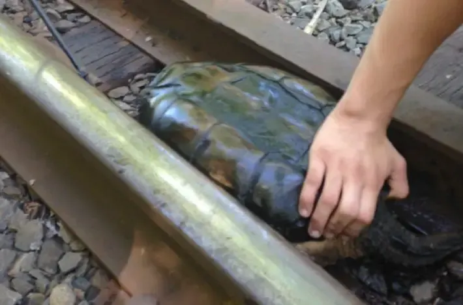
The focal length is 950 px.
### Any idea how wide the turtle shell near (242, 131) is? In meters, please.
0.244 m

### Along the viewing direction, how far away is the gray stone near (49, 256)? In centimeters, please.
133.7 cm

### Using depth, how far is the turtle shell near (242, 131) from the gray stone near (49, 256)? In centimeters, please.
32.9 cm

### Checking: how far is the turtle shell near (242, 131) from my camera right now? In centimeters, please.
128.3 cm

